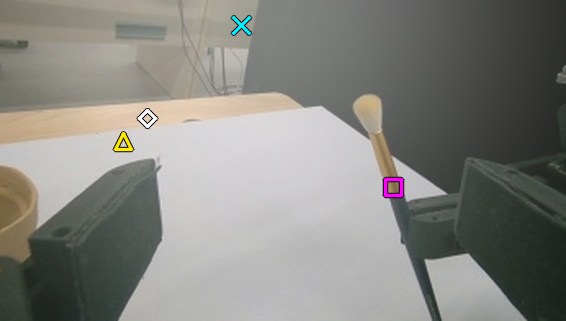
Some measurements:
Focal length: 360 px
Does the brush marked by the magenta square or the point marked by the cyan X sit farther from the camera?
The point marked by the cyan X
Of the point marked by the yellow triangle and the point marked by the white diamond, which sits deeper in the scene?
The point marked by the white diamond
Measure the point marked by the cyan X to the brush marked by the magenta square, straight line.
168 cm
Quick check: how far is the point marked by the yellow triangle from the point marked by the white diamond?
10 cm
